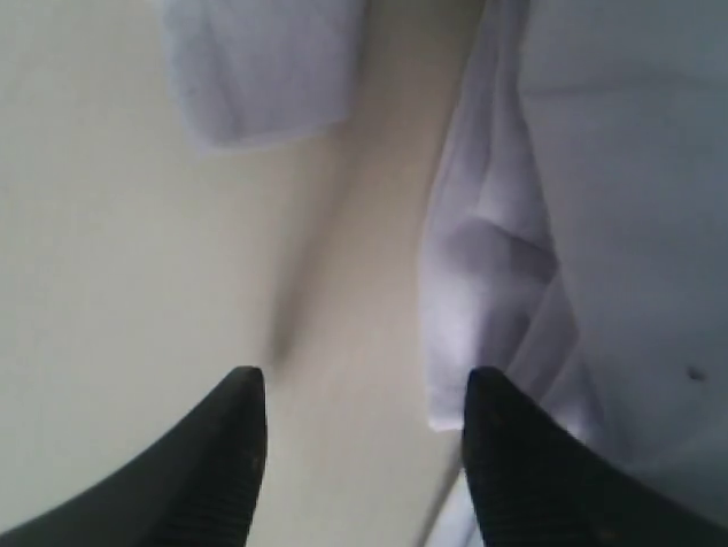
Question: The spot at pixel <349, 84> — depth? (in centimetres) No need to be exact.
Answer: about 13 cm

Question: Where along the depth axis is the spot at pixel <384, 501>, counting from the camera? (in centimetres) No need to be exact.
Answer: about 13 cm

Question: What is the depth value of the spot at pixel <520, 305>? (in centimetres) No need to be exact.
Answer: about 13 cm

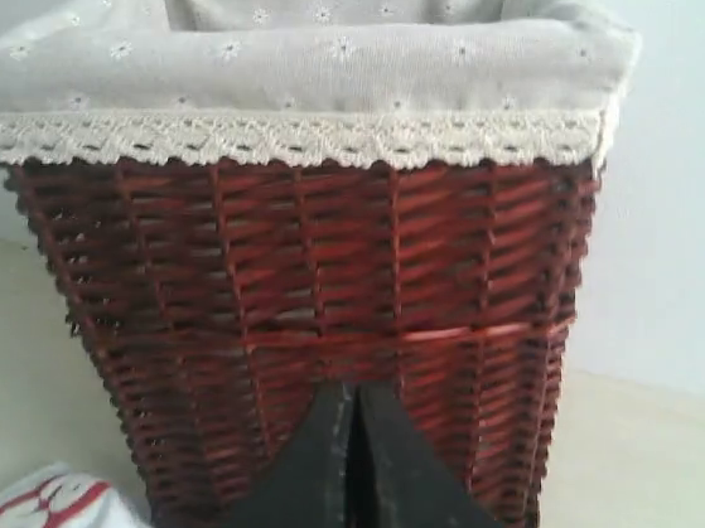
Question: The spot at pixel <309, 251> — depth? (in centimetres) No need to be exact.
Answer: about 31 cm

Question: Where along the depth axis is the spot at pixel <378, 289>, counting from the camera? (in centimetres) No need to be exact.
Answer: about 33 cm

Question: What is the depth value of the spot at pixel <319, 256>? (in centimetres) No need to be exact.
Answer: about 32 cm

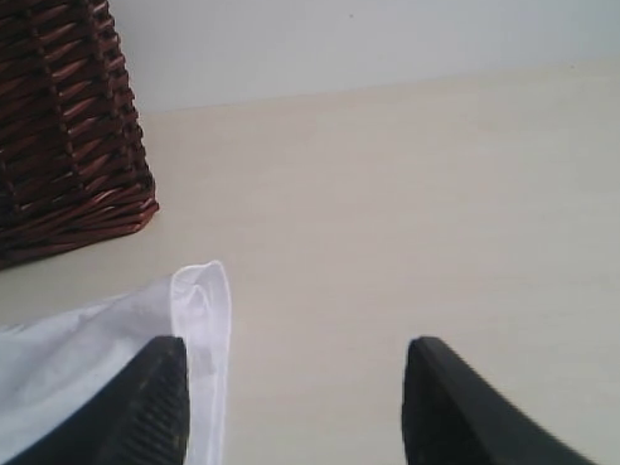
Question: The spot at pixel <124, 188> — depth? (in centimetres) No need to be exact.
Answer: about 47 cm

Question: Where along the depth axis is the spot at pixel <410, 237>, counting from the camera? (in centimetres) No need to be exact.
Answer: about 45 cm

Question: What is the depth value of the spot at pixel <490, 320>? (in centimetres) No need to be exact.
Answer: about 38 cm

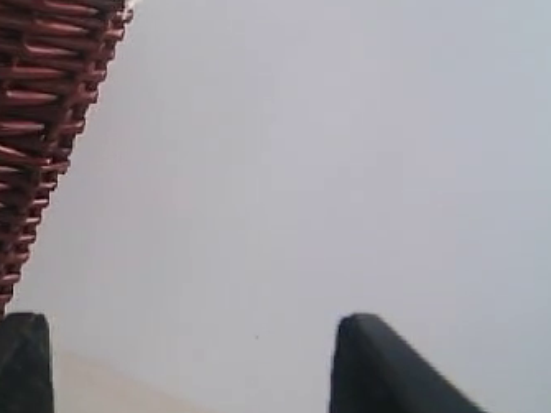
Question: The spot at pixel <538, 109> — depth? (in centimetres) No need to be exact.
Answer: about 65 cm

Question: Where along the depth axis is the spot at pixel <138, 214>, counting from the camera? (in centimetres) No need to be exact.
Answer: about 67 cm

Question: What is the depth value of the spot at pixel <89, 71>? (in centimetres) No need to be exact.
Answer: about 44 cm

